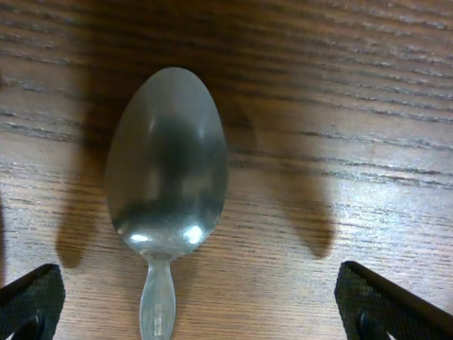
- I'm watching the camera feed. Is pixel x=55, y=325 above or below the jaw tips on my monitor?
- below
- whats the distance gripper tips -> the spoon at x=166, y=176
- 0.041 m
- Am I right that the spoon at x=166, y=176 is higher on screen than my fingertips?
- yes
